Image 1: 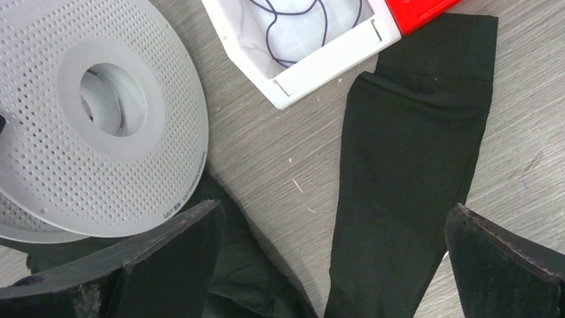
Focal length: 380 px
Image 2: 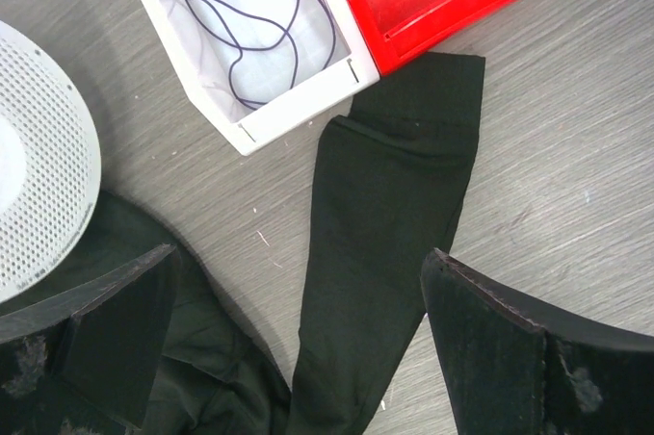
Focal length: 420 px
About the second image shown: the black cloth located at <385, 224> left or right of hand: right
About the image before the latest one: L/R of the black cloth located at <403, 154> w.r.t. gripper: right
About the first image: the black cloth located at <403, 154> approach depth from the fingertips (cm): 13.9
